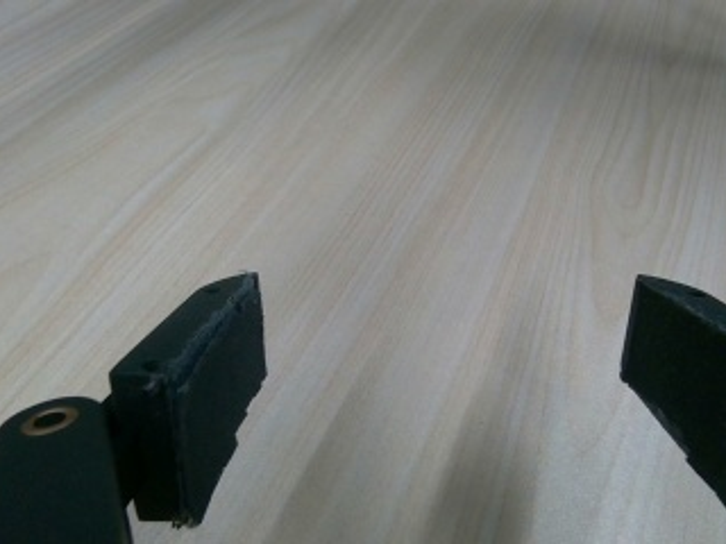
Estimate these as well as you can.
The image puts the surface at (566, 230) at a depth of 16.9 centimetres.
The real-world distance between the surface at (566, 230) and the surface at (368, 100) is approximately 9.9 centimetres.
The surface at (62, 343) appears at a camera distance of 14.6 centimetres.
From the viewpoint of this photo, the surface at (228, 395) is 8.3 centimetres away.
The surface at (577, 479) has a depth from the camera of 12.2 centimetres.
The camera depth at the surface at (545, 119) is 20.4 centimetres.
